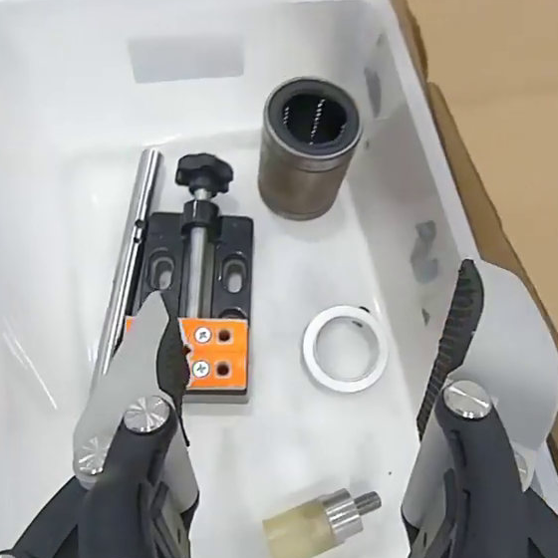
- From the white tray located at (10, 103), how far is the dark cylindrical bushing located at (306, 148)? Reply in plain English.
- Close to 14.6 centimetres.
- how long the metal stud in real life
Reply in plain English.
- Around 6.0 centimetres long.
- Of the dark cylindrical bushing and the steel rod, which lies nearer to the camera? Reply in plain English.
- The dark cylindrical bushing is nearer.
